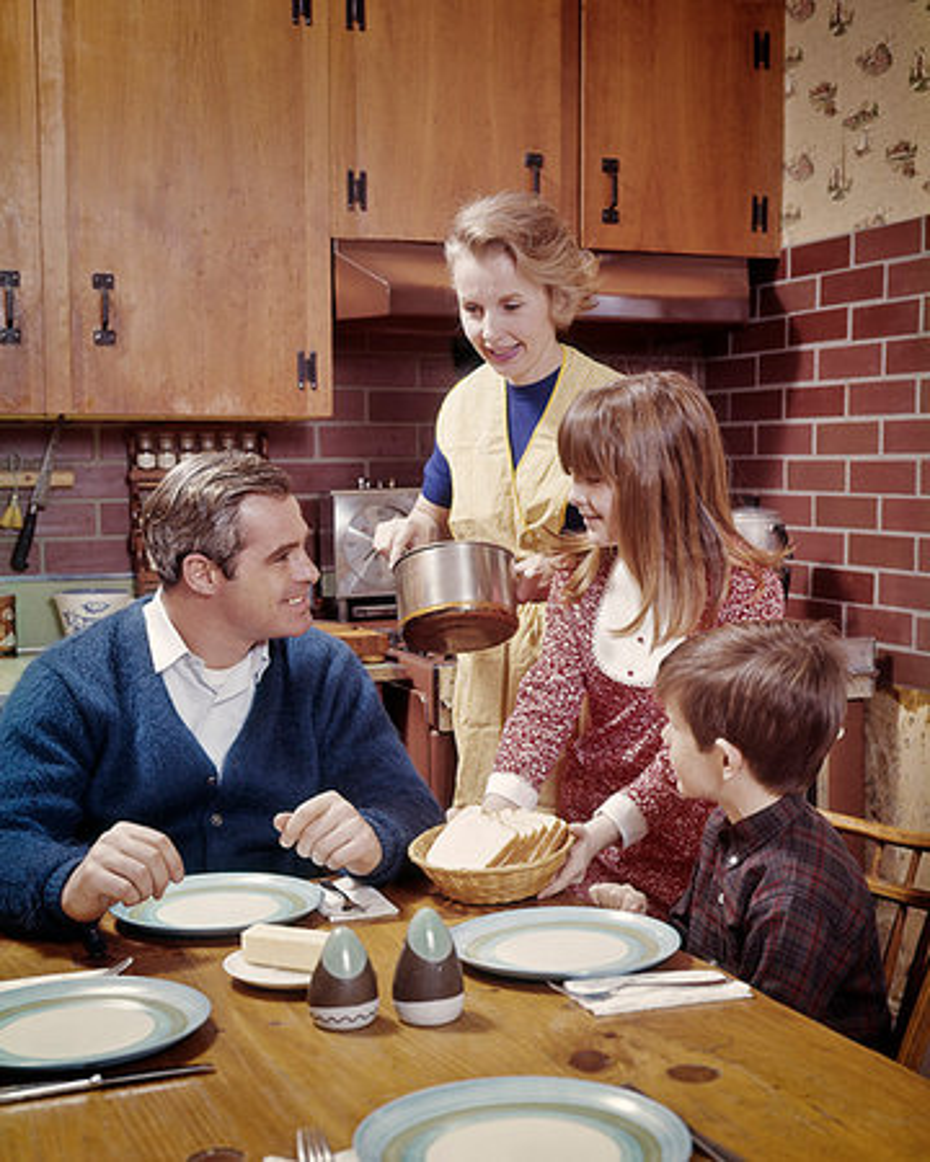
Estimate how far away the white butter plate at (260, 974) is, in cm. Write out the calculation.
Edge pixels: (223, 960), (307, 988)
True size ≈ 8.5 cm
Size in the image = √((307 − 223)² + (988 − 960)²) = 89 px
Focal length ≈ 1330 px
Depth = focal length × true size / size in the image = 1330 × 8.5 / 89 = 127.0 cm
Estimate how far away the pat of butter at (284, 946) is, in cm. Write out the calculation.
Edge pixels: (240, 941), (322, 952)
True size ≈ 7.9 cm
Size in the image = √((322 − 240)² + (952 − 941)²) = 83 px
Depth = focal length × true size / size in the image = 1330 × 7.9 / 83 = 126.6 cm
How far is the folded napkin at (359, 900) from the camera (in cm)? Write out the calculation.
Edge pixels: (319, 909), (399, 909)
True size ≈ 9.1 cm
Size in the image = 399 − 319 = 80 px
Depth = focal length × true size / size in the image = 1330 × 9.1 / 80 = 151.3 cm
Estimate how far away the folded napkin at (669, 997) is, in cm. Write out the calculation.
Edge pixels: (572, 1001), (747, 986)
True size ≈ 16.3 cm
Size in the image = √((747 − 572)² + (1001 − 986)²) = 176 px
Depth = focal length × true size / size in the image = 1330 × 16.3 / 176 = 123.2 cm
